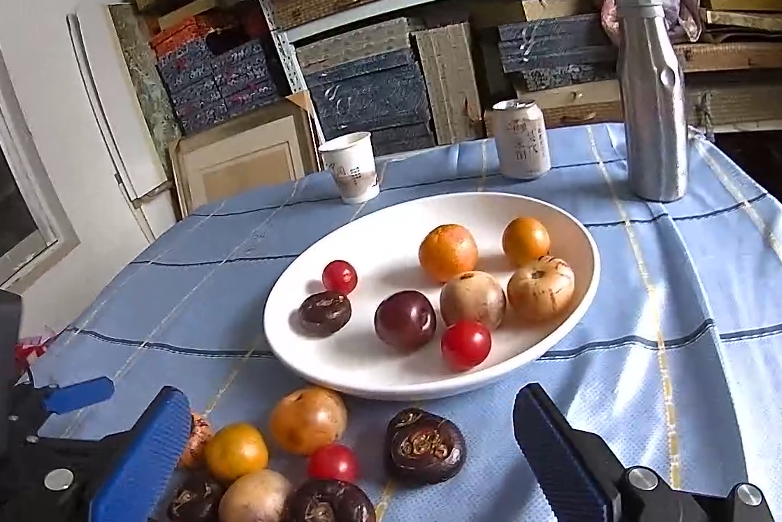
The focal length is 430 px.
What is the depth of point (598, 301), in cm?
27.4
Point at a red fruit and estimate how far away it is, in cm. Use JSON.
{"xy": [333, 462], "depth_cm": 21.1}
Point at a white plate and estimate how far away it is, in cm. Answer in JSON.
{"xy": [349, 361], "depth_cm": 29.6}
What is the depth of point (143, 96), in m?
1.528
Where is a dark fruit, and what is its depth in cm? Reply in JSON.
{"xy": [333, 518], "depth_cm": 18.1}
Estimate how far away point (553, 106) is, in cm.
116.5
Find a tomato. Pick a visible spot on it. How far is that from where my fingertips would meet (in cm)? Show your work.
Where the fingertips would meet: at (357, 390), depth ≈ 12.9 cm
Tomato: at (465, 345), depth ≈ 24.3 cm
Forward = object depth - fingertip depth = 24.3 - 12.9 = 11.4 cm
Right of the fingertips ≈ 6.4 cm
Down from the fingertips ≈ 0.7 cm
Straight-line distance = √(forward² + right² + down²) = √(11.4² + 6.4² + 0.7²) = 13.1 cm
